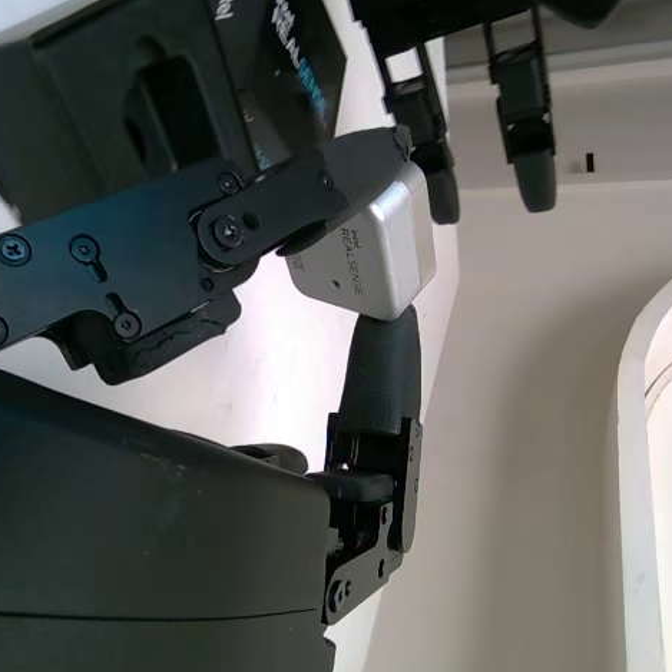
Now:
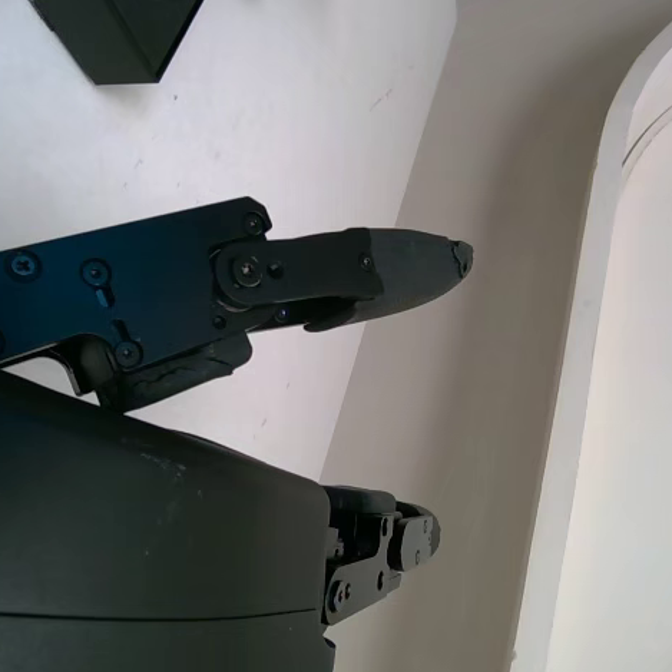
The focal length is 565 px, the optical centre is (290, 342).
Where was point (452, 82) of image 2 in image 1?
[455, 330]
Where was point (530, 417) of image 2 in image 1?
out of view
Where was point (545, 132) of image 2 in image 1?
[551, 381]
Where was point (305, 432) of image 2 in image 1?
out of view
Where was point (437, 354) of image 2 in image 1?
[462, 627]
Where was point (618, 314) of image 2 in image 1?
[669, 586]
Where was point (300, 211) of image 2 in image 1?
[320, 467]
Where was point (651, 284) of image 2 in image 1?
out of view
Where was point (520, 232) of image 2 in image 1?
[541, 483]
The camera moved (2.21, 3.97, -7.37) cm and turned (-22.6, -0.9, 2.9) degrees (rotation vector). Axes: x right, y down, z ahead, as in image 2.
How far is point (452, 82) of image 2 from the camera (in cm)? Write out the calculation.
In image 1: (455, 330)
Lens distortion: small
With the camera's turn undone = (455, 330) rotated by (22.6, 0.9, -2.9) degrees = (474, 82)
Shift in x = 474 − 452 = 22 px
Pixels from centre = 474 − 290 = 184 px
Depth = (focal length × move right − pixels from centre × move ahead) ÷ shift = (565 × 2.21 − 184 × (-7.37)) ÷ 22 = (1248.65 − (-1356.08)) ÷ 22 = 2604.73 ÷ 22 = 118.4 cm
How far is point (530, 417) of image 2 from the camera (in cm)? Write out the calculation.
In image 1: out of view, so can't triangulate
Depth ≈ 94.7 cm
